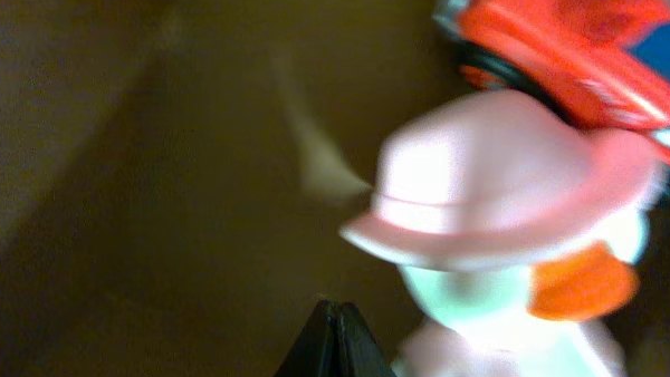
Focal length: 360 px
I want to know how far the point at (508, 253) is from the point at (200, 141). Measure in millimetres. No need to be exact.
=> 99 mm
What distance is the point at (200, 141) from the camera at? Measure in millimetres. No need to be exact.
=> 123 mm
How distant is the point at (326, 157) from the point at (618, 83)? Measure in millimetres. No need to be exact.
=> 80 mm
Give me the depth of the point at (576, 20). Measure in millimetres. No need to be exact.
=> 72 mm
how far away is the point at (508, 253) from the camera in this shot
Measure in millimetres. No need to be exact.
=> 77 mm
Say which is more distant from the camera: the point at (533, 49) or the point at (329, 174).
=> The point at (329, 174)
Work out how far the point at (618, 83) is from the camera's viewpoint. Measure in millimetres. No need to be exact.
=> 72 mm
In three-dimensional space, how far apart are the point at (576, 20) and the point at (329, 174)? Measure in millimetres. No need to be exact.
=> 79 mm
